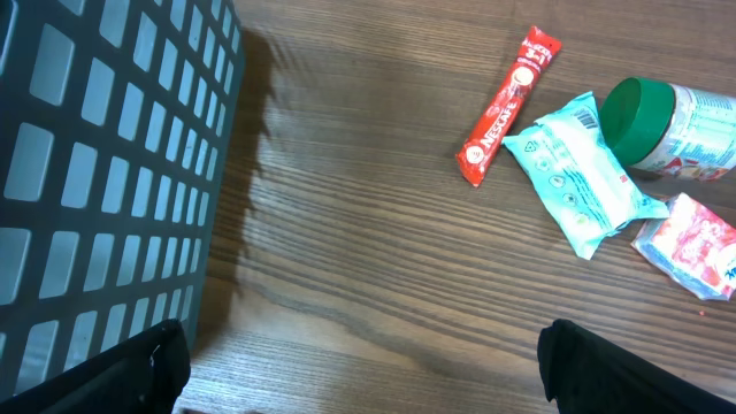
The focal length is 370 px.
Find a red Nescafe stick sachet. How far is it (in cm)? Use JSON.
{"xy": [541, 46], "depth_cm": 33.4}
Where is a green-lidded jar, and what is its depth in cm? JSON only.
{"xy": [668, 122], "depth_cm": 26.5}
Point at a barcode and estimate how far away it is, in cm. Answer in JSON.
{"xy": [583, 115], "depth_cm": 30.1}
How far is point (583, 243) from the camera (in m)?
0.299
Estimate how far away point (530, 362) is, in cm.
31.3
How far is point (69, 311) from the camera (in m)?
0.156
